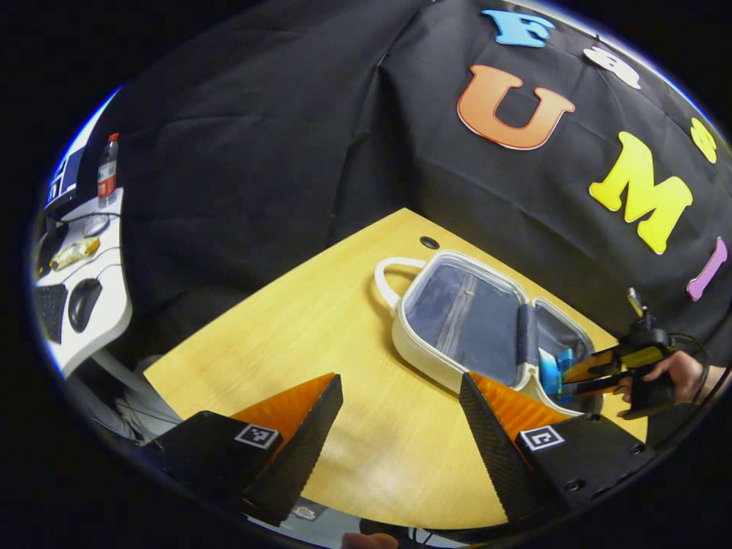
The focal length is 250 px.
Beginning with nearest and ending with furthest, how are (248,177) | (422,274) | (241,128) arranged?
(422,274) < (241,128) < (248,177)

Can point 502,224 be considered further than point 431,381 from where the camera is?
Yes

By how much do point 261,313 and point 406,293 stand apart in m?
0.181

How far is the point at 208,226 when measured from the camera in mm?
609

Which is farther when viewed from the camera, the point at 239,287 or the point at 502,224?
the point at 239,287

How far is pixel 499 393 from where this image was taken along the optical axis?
0.326 ft

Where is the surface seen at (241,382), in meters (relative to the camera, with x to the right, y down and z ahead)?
(-0.133, 0.121, 0.204)

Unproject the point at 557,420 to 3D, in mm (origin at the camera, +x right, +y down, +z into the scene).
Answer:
(79, 74, 63)

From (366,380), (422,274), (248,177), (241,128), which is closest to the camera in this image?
(366,380)

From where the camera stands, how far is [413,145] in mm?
585

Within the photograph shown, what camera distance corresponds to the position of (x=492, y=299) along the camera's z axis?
382 mm

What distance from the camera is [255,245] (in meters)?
0.740

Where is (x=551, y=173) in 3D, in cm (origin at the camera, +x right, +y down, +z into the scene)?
(45.9, -30.4, 43.9)

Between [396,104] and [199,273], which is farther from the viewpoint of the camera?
[199,273]

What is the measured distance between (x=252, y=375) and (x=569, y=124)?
2.774 feet

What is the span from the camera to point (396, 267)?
440 mm

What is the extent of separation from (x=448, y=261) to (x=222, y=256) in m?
0.689

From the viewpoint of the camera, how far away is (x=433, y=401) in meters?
0.249

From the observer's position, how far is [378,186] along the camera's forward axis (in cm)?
70.7

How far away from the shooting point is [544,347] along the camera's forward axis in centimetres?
37.3

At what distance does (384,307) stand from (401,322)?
8.9cm

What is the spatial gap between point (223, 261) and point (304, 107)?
1.914 feet

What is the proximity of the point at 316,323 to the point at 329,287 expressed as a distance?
0.246ft
